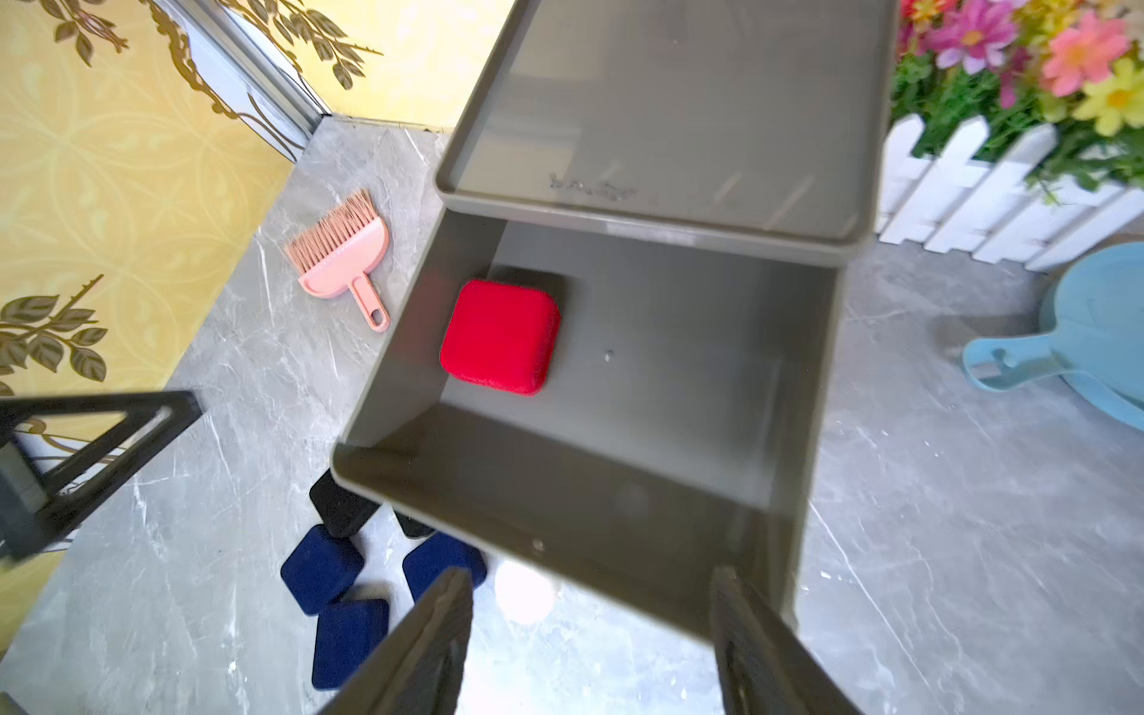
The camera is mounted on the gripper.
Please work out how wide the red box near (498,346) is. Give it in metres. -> Maybe 0.060 metres.
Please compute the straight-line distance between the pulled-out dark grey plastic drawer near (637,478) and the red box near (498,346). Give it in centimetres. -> Somewhere around 9.8 centimetres.
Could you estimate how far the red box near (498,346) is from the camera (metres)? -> Its depth is about 0.217 metres.
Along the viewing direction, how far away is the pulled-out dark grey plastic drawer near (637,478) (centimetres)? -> Looks like 20.6 centimetres.
